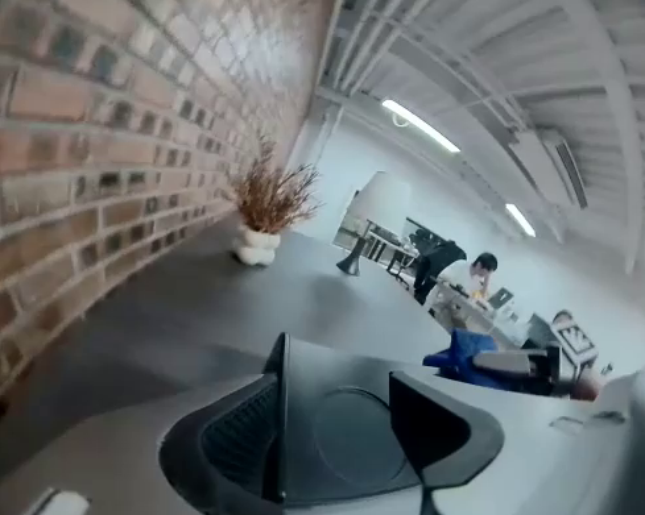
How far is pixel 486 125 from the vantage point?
1.782 meters

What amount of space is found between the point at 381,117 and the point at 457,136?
1.215 m

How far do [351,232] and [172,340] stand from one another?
4052 millimetres

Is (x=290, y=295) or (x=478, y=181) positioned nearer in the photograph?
(x=290, y=295)

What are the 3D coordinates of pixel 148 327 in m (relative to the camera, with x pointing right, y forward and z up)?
(-0.212, 0.190, -0.081)

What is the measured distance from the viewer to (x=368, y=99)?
2663mm

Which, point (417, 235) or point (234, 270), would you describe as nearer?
point (234, 270)

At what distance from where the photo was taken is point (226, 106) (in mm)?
535

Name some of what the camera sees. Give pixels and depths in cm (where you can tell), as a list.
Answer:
- grey table [152, 312]: 21.2 cm
- blue cloth [463, 356]: 21.6 cm
- dried plant [271, 202]: 40.2 cm
- lamp [377, 210]: 60.3 cm
- brick wall [60, 128]

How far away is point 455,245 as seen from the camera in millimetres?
2083

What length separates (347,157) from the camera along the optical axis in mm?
3389

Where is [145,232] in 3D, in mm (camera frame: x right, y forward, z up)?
(-430, 398, 67)

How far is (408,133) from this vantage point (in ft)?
9.481

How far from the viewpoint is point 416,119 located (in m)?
2.145

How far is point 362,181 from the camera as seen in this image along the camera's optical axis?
3555mm

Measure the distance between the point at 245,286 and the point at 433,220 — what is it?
4.373 meters

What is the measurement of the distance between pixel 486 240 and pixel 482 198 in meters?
1.309
